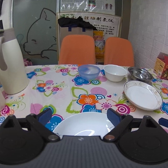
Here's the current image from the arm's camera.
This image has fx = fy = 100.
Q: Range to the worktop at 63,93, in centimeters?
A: 34.5 cm
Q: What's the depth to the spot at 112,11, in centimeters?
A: 107.3 cm
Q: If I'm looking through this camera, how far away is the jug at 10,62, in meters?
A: 0.258 m
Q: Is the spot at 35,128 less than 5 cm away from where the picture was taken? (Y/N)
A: N
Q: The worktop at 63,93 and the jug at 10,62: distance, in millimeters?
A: 230 mm
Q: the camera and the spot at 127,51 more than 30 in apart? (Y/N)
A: Y
